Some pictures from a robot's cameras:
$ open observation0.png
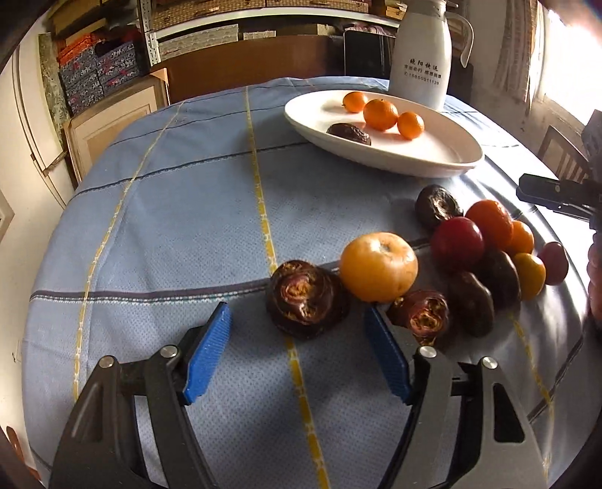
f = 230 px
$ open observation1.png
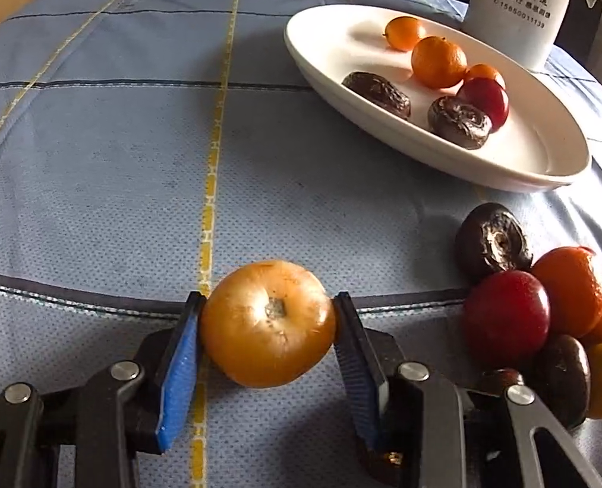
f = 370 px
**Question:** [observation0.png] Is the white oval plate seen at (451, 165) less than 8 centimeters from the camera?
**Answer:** No

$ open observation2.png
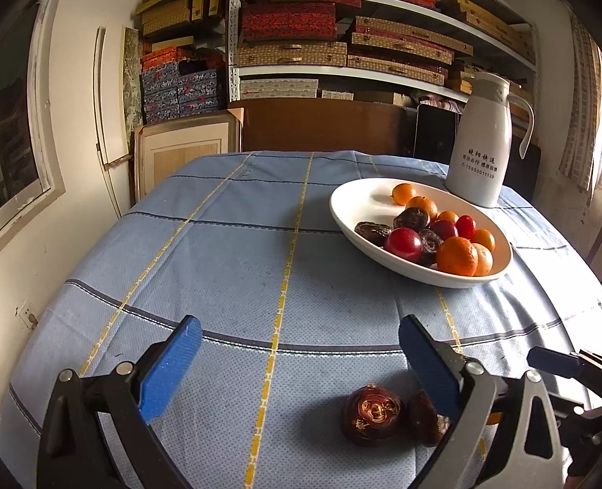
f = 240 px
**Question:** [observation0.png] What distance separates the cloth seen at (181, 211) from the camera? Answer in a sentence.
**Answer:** I'd say 18.5 centimeters.

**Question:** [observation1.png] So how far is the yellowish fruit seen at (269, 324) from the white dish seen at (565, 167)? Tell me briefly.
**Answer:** Close to 24.7 centimeters.

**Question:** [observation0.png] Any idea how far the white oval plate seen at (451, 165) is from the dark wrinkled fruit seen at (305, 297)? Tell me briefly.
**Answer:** About 16.8 centimeters.

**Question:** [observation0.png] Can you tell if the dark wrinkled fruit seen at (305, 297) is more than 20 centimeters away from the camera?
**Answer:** No

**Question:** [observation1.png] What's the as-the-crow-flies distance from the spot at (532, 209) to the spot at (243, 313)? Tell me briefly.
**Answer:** approx 20.7 centimeters

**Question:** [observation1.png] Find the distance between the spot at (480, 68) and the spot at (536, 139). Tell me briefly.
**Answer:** Close to 7.8 centimeters.

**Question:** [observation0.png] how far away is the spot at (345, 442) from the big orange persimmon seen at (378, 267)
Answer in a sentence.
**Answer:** I'd say 8.9 centimeters.

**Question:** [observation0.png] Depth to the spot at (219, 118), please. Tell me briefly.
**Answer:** About 32.7 centimeters.

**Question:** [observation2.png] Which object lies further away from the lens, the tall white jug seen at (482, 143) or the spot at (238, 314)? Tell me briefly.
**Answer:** Looks like the tall white jug seen at (482, 143).

